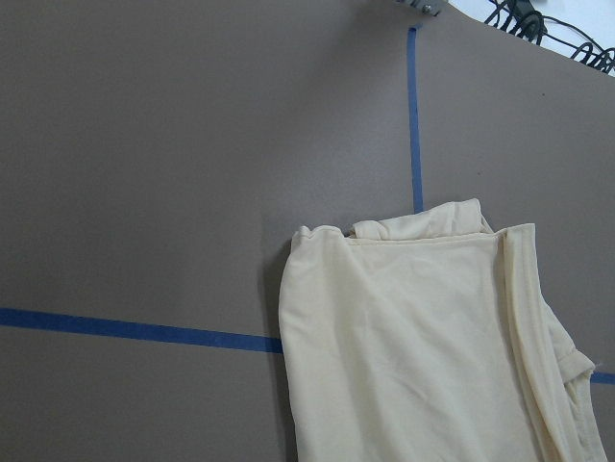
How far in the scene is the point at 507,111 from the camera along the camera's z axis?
1.607ft

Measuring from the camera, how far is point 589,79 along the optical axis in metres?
0.573

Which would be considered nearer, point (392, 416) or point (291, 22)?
point (392, 416)

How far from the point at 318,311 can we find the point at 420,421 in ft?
0.341

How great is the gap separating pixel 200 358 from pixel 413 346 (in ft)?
0.505

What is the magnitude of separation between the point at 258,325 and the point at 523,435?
0.221 metres

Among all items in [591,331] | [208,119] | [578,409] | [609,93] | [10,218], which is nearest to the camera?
[10,218]

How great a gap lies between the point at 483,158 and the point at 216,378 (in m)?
0.333

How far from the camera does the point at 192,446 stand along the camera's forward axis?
26.9 centimetres

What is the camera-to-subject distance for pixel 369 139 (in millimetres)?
402

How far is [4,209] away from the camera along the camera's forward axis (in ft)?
0.902

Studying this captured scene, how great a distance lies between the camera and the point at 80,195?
294mm

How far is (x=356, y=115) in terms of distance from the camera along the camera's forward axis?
16.00 inches

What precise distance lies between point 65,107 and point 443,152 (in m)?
0.323

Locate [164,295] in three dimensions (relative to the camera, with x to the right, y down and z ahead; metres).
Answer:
(-0.094, 0.041, 0.292)

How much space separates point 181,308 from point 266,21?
26.9 cm

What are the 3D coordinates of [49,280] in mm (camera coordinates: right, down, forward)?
(-157, 28, 271)

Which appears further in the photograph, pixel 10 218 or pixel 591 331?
pixel 591 331

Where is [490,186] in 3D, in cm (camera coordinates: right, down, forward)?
(18.0, -4.7, 44.1)

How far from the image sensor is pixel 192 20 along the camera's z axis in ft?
1.229

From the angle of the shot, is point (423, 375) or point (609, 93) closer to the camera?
point (423, 375)

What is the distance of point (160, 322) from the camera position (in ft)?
0.938

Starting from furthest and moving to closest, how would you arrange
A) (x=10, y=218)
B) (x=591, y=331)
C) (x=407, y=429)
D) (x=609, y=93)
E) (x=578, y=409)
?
(x=609, y=93), (x=591, y=331), (x=578, y=409), (x=407, y=429), (x=10, y=218)
